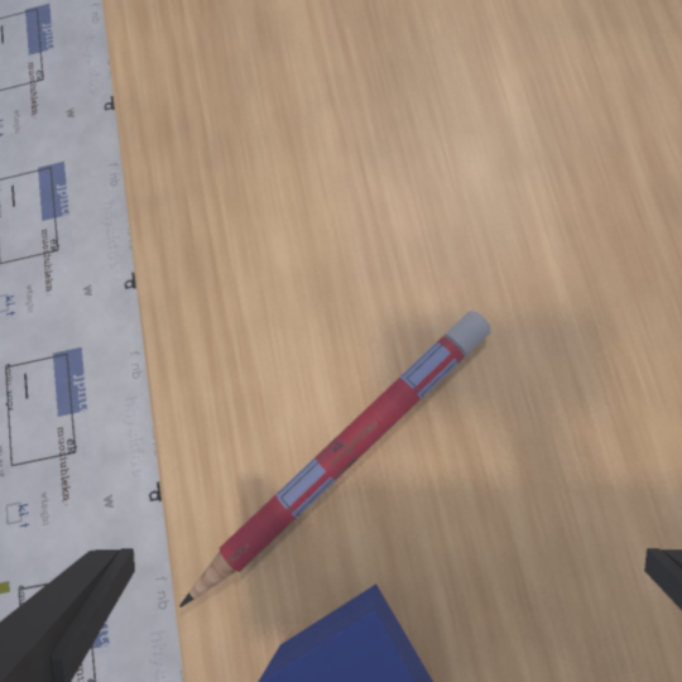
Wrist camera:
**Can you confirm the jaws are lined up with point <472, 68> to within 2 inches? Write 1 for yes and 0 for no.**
0

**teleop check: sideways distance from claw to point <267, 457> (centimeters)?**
3.2 centimeters left or so.

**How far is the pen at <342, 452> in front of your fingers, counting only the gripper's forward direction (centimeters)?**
7.2 centimeters or so.

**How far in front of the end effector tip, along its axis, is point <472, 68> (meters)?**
It's 0.133 meters.

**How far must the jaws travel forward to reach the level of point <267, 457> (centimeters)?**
Roughly 8.3 centimeters ahead of the tips.

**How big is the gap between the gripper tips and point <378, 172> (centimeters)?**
Estimated at 14.5 centimeters.

